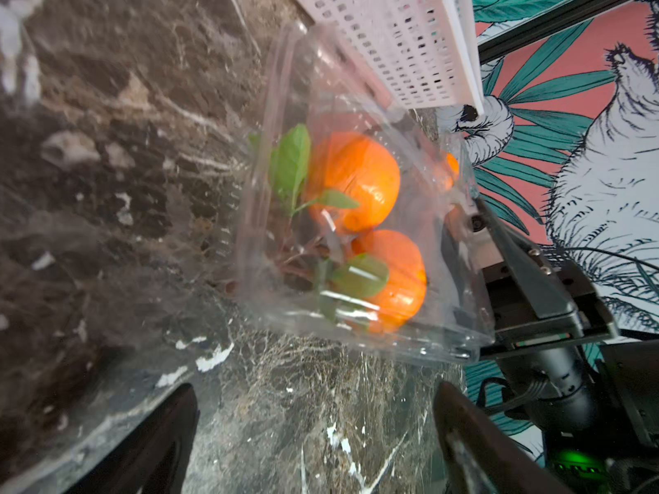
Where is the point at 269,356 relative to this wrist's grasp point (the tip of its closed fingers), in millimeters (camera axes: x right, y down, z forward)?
(-30, 12, 67)

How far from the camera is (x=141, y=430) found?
0.070m

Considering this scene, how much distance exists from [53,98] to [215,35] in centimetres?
9.4

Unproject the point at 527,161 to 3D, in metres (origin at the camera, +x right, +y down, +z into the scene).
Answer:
(0.404, -0.166, 0.591)

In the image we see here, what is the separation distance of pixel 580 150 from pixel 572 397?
1.704 feet

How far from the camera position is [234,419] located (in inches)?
5.53

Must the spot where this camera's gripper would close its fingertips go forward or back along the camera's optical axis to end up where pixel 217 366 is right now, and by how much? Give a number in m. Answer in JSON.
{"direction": "forward", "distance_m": 0.039}

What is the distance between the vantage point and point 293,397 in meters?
0.176

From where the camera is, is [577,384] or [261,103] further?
[577,384]

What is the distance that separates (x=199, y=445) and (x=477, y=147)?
71.4 cm

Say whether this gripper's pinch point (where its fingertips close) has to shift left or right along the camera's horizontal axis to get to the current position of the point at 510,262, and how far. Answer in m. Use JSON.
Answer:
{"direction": "right", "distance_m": 0.123}

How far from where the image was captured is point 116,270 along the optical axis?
0.103 m

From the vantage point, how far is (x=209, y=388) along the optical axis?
0.131m

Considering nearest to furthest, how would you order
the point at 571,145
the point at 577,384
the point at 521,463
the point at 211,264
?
the point at 521,463, the point at 211,264, the point at 577,384, the point at 571,145

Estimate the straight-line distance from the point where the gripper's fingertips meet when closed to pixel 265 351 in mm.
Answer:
73

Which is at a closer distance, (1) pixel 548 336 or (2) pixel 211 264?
(2) pixel 211 264

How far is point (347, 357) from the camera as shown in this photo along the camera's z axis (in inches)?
9.13

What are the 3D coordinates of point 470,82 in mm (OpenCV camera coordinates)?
(127, -141, 258)

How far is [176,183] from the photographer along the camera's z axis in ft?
0.414

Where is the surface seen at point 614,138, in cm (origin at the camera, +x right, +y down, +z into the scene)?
(50.5, -18.1, 52.2)

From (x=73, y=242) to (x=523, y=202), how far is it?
701mm

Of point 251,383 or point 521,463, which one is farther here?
point 251,383

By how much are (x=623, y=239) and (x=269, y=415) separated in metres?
0.652

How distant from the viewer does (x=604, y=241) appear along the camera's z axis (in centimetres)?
52.4

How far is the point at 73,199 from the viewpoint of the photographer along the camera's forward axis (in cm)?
9.4

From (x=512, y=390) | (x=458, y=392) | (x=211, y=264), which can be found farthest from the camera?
(x=512, y=390)

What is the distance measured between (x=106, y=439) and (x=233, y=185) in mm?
116
